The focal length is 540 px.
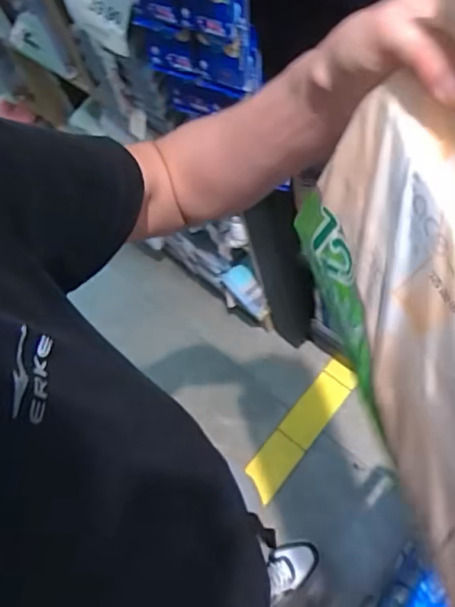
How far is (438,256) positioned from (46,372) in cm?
20.2

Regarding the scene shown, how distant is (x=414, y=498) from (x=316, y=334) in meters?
1.184

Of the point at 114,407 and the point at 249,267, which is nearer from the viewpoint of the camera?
the point at 114,407

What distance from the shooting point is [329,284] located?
346 millimetres

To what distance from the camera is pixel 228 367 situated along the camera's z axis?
5.383ft

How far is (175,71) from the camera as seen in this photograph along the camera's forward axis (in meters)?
0.760

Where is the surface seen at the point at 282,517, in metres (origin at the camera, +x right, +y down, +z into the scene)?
(0.150, 0.514, 1.413)

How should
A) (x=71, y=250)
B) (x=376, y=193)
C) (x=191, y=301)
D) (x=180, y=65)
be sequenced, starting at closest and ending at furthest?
(x=376, y=193)
(x=71, y=250)
(x=180, y=65)
(x=191, y=301)

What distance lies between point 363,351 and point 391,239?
0.294ft

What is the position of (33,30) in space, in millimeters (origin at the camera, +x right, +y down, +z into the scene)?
(-418, -605, 1193)

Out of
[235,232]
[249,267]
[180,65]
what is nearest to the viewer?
[180,65]

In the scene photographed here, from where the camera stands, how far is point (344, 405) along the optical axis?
147.6 centimetres

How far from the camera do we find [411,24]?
20.5 centimetres

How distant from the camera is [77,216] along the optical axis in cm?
35.1

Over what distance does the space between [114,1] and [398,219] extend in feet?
2.505

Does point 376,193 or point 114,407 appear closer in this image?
point 376,193

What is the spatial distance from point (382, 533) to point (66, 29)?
50.75 inches

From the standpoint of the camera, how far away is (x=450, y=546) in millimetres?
292

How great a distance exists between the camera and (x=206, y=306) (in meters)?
1.725

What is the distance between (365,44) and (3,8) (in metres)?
1.276

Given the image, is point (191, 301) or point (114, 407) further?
point (191, 301)

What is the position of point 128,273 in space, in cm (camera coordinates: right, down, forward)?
(-29.1, -10.7, 174.7)

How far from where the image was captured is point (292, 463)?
1446 mm
